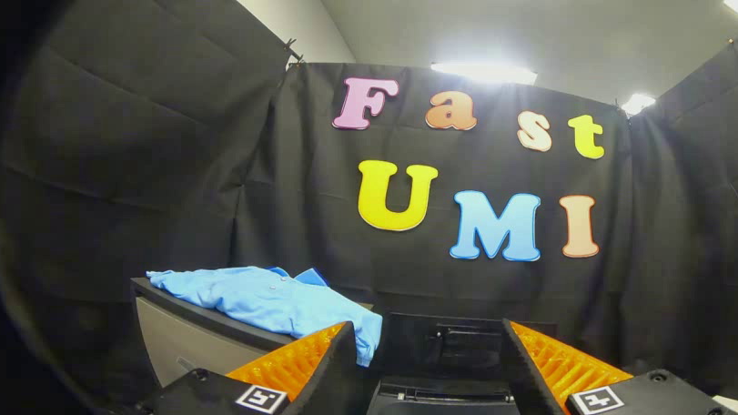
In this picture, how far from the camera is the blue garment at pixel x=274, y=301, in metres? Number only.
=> 0.406
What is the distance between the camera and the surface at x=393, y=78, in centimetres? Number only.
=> 126.7
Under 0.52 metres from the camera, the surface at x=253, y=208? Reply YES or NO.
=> NO
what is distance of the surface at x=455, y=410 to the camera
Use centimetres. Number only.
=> 43.9
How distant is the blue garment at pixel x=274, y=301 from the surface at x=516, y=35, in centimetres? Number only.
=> 258.1
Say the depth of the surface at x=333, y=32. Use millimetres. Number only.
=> 2058
